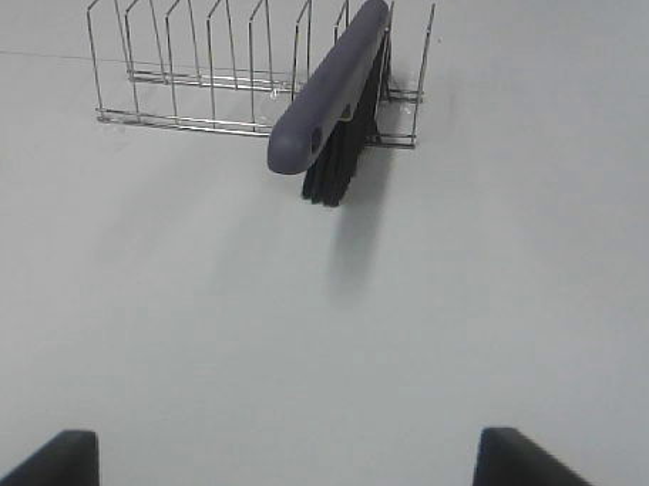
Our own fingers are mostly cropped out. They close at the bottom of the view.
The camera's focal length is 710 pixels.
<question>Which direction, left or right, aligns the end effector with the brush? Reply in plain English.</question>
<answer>Should be right.</answer>
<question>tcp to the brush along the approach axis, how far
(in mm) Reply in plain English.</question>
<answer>Roughly 370 mm ahead of the tips.</answer>
